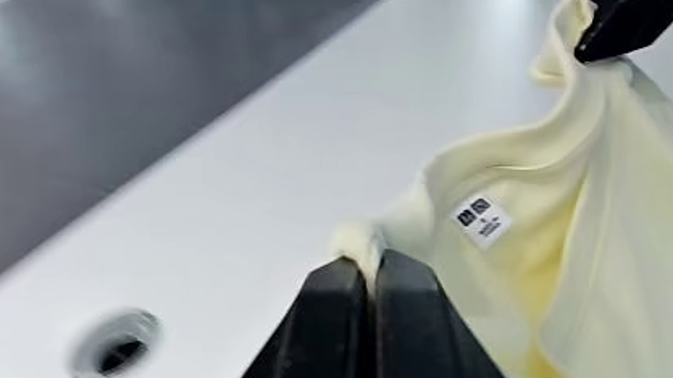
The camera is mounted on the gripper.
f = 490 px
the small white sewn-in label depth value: 147 mm
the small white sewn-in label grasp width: 16 mm
